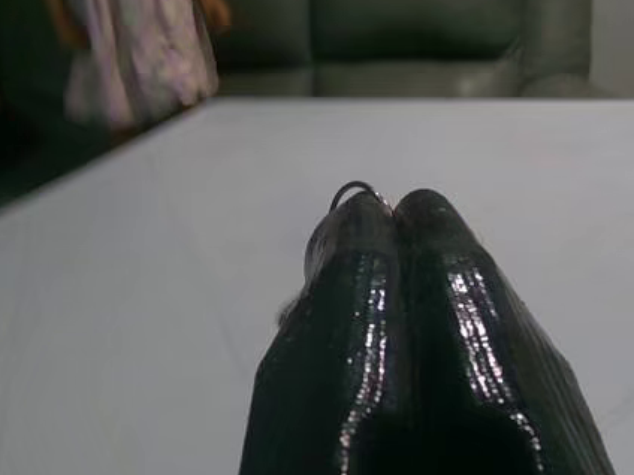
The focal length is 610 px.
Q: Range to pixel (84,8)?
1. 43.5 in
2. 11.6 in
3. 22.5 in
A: 1
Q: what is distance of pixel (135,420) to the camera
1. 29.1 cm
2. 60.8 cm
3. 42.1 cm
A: 1
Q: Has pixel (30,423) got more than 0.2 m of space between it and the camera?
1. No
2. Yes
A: 2
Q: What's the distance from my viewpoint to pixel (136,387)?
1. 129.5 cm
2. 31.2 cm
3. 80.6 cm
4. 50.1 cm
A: 2
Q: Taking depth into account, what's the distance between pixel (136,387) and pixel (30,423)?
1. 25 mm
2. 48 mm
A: 2
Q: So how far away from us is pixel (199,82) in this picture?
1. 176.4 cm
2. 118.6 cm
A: 2
